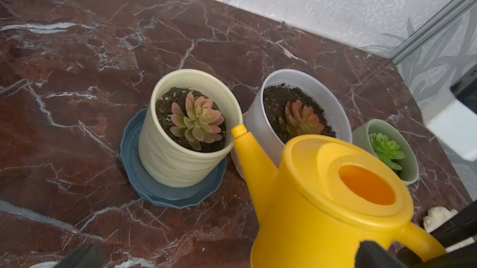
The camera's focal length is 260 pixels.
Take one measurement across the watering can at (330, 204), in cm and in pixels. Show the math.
Actual size ~ 13.7 cm
Edge pixels: (251, 254), (389, 168)
Apparent size = sqrt((389 - 251)**2 + (254 - 168)**2) = 163 px
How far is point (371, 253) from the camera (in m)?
0.087
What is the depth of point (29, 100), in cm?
31.0
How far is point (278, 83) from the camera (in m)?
0.360
